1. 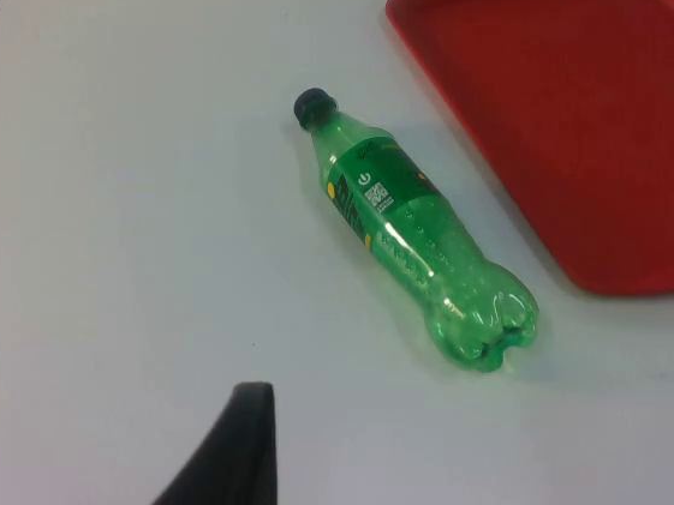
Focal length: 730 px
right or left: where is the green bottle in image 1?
Right
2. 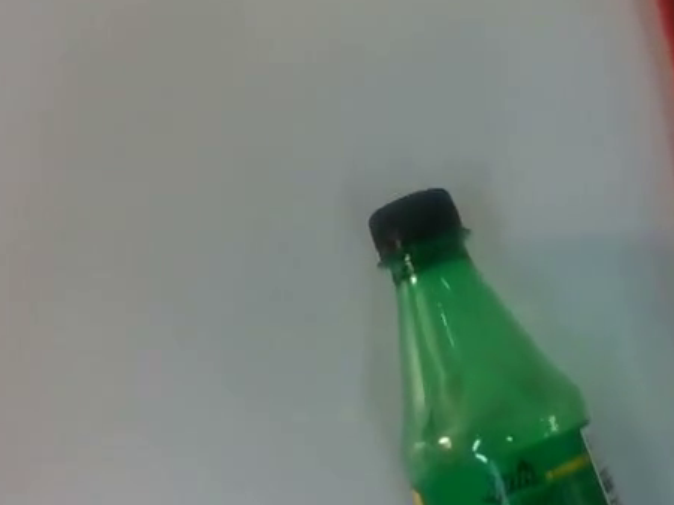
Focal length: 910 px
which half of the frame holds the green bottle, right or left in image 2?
Right
